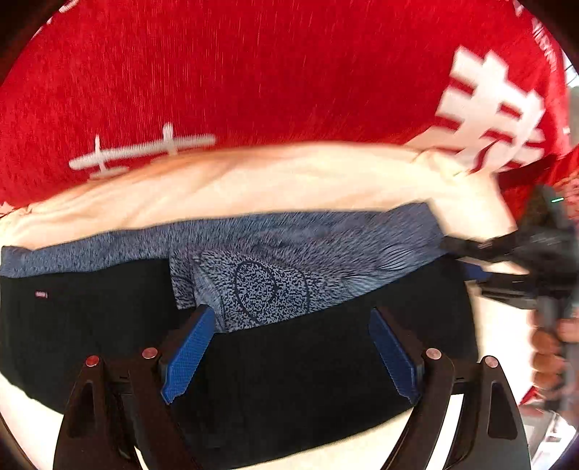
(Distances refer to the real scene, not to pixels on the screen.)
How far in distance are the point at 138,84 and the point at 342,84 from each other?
0.147 metres

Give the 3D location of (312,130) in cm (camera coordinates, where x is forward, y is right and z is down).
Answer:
(17.9, 2.1, -10.4)

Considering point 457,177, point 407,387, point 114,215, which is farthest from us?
point 457,177

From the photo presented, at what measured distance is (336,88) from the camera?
0.449 feet

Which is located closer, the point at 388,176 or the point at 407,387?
the point at 407,387

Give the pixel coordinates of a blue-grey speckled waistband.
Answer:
(109, 250)

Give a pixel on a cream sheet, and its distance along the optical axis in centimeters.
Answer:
[275,181], 22.4 centimeters

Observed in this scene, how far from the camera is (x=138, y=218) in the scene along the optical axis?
19.5 centimetres

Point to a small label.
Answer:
(41, 295)

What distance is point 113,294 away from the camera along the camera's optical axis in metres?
0.143

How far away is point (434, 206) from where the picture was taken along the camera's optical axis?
9.61 inches

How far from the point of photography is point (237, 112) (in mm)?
142

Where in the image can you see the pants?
(297, 391)

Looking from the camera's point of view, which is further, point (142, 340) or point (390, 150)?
point (390, 150)

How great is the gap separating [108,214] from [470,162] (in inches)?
19.33

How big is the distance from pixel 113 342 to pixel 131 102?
0.607ft

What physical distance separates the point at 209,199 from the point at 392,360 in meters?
0.206

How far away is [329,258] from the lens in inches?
6.63

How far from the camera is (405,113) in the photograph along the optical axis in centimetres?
16.3

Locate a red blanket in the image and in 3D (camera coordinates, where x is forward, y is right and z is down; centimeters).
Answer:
(253,72), at (11.7, -2.4, -11.8)

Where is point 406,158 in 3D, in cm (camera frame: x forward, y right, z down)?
(24.3, 15.1, -11.4)

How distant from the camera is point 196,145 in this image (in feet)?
0.541
